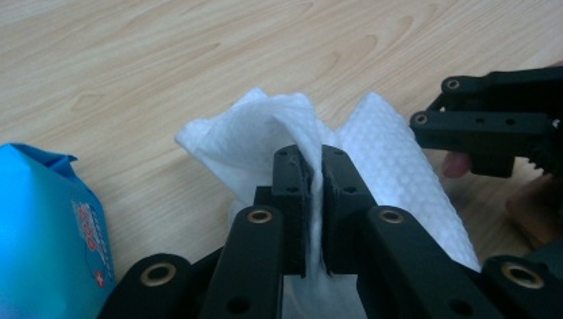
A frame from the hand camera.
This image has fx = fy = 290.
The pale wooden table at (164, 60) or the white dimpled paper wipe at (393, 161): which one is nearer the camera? white dimpled paper wipe
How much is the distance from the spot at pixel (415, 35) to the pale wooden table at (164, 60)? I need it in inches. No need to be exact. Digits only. 8
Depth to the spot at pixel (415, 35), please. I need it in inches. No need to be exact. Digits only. 10
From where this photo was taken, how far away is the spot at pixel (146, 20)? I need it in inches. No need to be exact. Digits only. 9
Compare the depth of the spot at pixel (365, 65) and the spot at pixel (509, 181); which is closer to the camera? spot at pixel (509, 181)
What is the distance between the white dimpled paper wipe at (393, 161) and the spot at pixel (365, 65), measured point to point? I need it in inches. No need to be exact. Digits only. 6
